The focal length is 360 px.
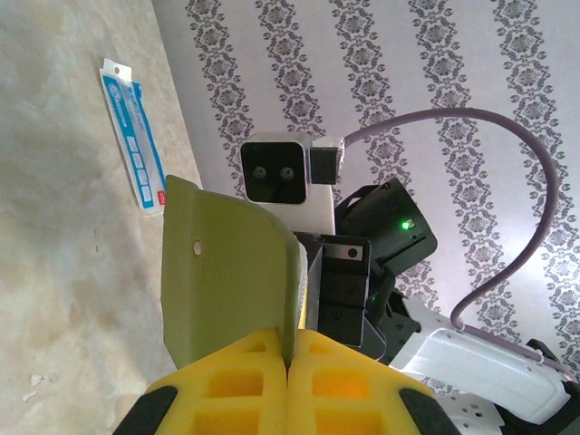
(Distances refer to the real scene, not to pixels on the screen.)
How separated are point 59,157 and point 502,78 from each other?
0.700 metres

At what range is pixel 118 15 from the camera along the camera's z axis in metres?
0.477

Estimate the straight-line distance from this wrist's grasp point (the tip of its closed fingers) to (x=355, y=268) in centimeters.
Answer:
13.7

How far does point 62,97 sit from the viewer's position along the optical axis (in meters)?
0.327

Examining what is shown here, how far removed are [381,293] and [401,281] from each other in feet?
1.395

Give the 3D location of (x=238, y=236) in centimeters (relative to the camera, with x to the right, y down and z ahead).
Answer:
(-1.5, 0.5, 11.8)

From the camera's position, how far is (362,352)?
301 mm

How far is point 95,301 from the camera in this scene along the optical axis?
306 millimetres

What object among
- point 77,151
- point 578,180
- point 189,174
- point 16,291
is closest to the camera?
point 16,291

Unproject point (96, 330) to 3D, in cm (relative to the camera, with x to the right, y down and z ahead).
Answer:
(-15.8, 9.3, 29.8)

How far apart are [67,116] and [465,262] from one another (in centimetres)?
67.5

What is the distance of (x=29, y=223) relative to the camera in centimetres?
25.9

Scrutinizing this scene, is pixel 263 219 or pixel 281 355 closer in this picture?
pixel 281 355

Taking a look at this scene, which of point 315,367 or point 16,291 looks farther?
point 16,291

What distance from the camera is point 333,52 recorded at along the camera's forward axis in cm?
66.2

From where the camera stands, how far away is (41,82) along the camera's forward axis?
1.003ft

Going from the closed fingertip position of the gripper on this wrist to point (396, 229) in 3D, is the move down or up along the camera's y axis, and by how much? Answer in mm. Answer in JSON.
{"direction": "up", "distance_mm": 27}

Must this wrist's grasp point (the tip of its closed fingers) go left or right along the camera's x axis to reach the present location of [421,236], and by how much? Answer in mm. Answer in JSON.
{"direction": "right", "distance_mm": 110}

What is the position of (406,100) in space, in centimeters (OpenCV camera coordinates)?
(22.7, -22.3, 65.7)

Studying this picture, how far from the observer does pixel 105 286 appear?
0.323 m

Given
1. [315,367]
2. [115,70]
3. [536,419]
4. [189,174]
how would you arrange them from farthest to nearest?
[189,174] > [115,70] > [536,419] > [315,367]

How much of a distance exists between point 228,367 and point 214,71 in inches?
27.94

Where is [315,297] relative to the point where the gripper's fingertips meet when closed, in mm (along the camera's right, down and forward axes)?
(17, 8, 104)

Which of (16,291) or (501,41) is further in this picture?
(501,41)

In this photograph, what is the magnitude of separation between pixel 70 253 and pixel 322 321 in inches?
8.46

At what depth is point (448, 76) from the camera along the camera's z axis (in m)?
0.642

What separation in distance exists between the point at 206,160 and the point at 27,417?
1.797 feet
